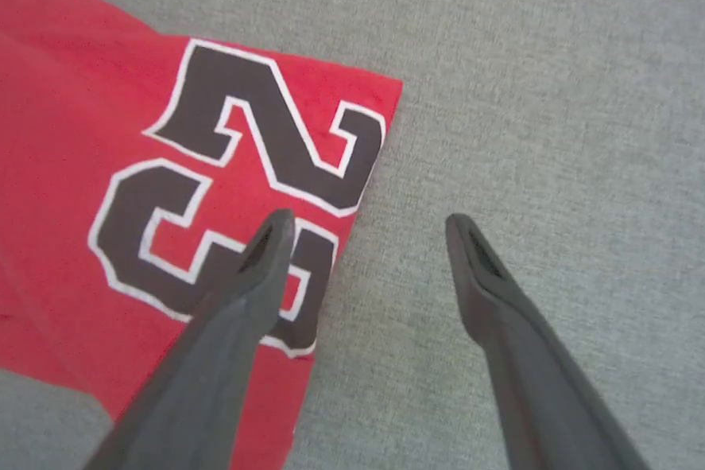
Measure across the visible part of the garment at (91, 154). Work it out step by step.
Physical size ~ 14.8 cm
Endpoints: (16, 372), (138, 20)
Apparent size = sqrt((138 - 16)**2 + (372 - 20)**2) = 373 px
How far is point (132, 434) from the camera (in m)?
0.052
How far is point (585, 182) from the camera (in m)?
0.146
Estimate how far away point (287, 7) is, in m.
0.168
